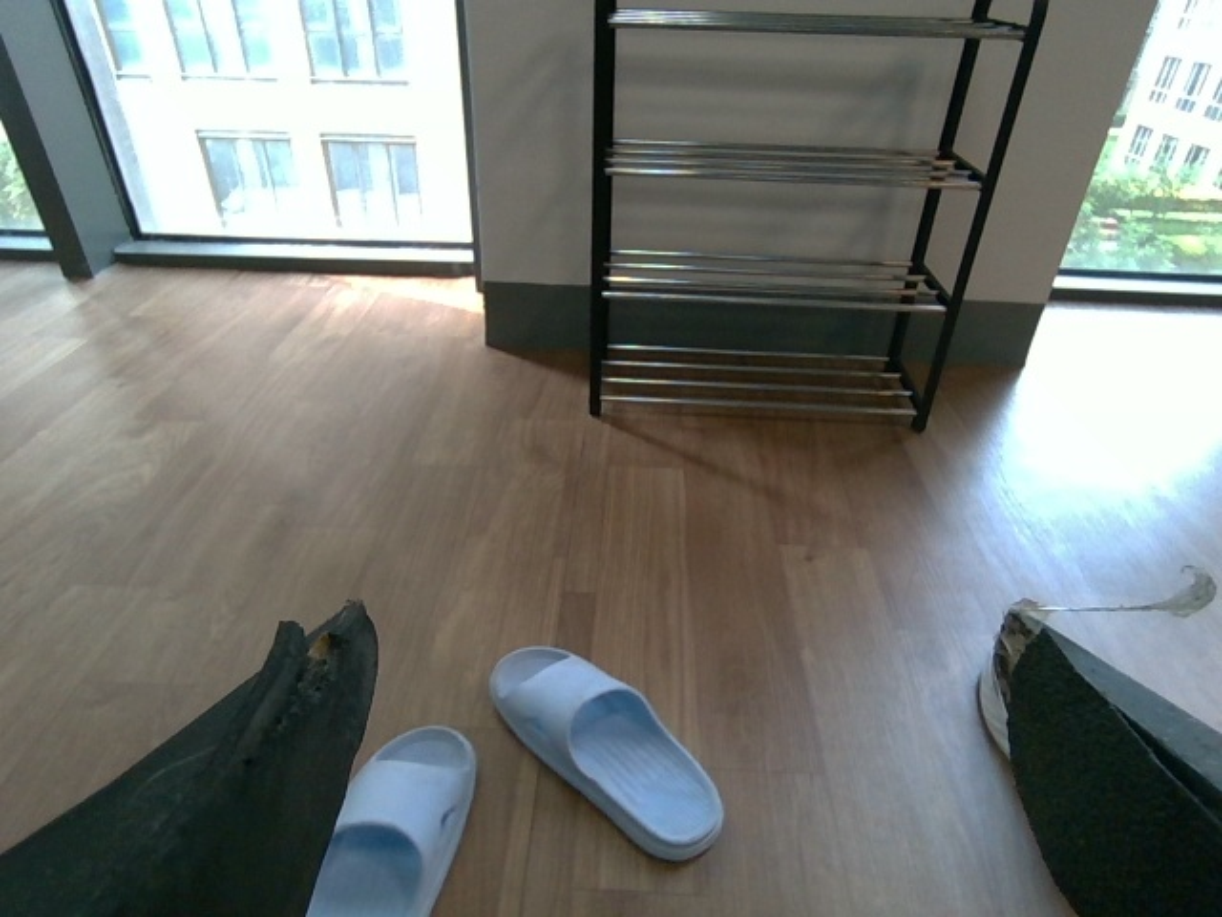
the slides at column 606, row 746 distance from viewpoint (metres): 0.637
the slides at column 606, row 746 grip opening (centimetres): 9.1
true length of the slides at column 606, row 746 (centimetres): 24.4
